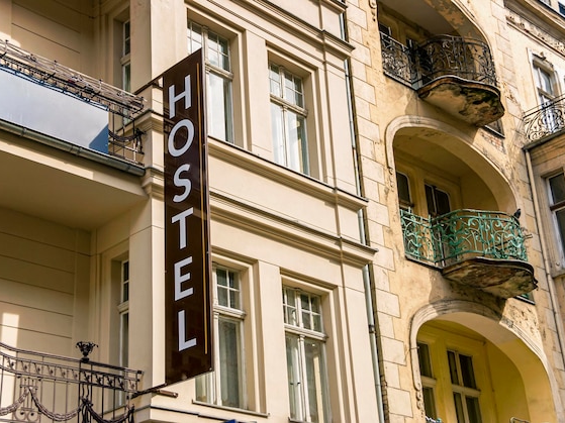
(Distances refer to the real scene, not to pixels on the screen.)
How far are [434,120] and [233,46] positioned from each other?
5.06 m

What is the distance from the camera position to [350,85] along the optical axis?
16.2m

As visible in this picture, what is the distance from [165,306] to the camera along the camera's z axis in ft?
35.3

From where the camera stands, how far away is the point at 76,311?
11.8 meters

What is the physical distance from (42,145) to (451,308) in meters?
7.71

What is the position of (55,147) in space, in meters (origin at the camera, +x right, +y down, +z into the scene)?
(-2.61, -0.73, 11.09)

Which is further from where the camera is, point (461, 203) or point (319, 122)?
point (461, 203)

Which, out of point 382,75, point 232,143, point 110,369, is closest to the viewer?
point 110,369

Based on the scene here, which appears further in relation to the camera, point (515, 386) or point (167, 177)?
point (515, 386)

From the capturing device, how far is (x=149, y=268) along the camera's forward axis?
11.3 m

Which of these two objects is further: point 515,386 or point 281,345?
point 515,386

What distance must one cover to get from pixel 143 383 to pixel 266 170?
3843 mm

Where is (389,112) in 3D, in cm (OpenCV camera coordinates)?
(187, -173, 1692)

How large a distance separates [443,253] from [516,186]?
2.84 meters

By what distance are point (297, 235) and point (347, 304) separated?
1.26 m

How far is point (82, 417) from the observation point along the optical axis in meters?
10.8

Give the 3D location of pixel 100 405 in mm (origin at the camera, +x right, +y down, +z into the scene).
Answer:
(-2114, 2255, 11226)

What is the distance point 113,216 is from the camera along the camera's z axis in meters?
12.1

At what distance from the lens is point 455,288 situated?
53.1ft

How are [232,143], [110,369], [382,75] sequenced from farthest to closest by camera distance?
[382,75] > [232,143] > [110,369]

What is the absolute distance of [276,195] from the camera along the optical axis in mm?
13500

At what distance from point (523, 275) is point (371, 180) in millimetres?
3138

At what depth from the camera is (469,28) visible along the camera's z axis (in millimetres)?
19796
